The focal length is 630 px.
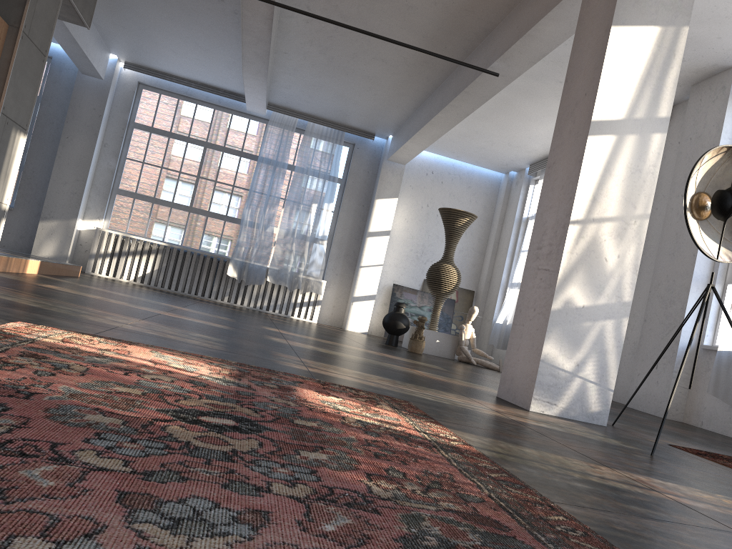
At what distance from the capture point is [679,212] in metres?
7.37

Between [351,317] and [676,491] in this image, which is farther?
[351,317]

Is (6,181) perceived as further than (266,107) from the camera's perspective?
No

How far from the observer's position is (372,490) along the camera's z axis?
1408 mm

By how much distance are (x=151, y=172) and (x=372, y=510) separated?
473 inches

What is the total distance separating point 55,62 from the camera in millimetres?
11703

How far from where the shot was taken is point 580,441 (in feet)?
10.5

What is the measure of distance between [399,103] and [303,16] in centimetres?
279

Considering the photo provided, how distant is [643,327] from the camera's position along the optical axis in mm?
7526

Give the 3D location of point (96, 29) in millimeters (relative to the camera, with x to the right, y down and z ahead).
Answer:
(-4862, -4244, 10385)

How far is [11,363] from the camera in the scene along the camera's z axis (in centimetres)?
188

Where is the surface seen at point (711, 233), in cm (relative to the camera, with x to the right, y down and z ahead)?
(206, -36, 410)

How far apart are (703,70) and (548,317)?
4.76 m

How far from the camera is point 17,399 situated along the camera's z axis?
4.89ft

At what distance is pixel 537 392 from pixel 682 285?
366 centimetres

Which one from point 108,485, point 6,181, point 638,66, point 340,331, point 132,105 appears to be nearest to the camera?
point 108,485

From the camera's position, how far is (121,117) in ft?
39.3

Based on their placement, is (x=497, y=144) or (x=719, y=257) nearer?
(x=719, y=257)

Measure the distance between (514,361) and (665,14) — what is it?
267 cm

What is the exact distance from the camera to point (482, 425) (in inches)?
116

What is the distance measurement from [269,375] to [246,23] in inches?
239

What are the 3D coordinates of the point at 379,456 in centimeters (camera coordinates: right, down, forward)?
(-4, 47, 176)

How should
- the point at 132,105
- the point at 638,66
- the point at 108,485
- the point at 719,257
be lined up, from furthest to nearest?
the point at 132,105 → the point at 638,66 → the point at 719,257 → the point at 108,485
